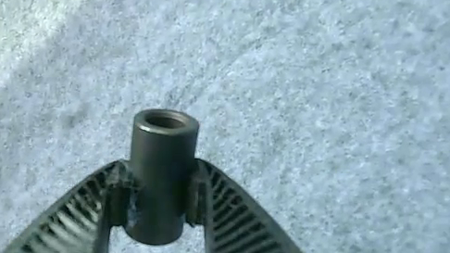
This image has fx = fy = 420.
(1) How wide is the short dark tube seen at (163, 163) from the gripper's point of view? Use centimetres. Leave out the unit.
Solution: 1.4
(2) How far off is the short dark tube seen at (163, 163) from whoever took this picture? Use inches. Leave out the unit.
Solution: 4.1
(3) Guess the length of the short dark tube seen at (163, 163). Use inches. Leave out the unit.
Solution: 1.5
